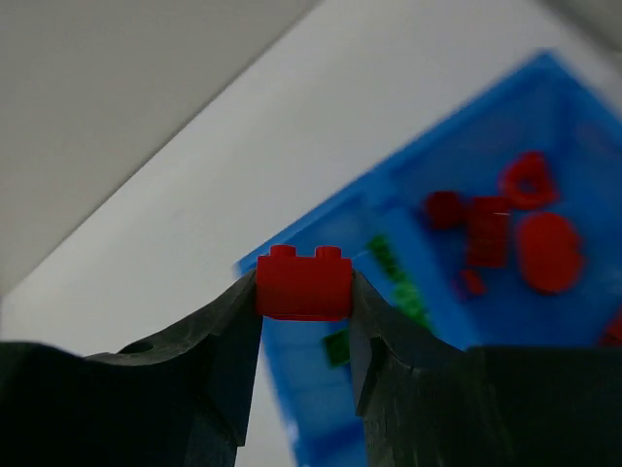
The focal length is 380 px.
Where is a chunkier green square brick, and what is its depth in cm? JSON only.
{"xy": [335, 342], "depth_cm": 38.1}
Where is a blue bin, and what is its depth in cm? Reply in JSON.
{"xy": [540, 109], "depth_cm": 29.7}
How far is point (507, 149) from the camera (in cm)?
34.1
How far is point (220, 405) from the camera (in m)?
0.084
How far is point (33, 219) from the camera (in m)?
0.680
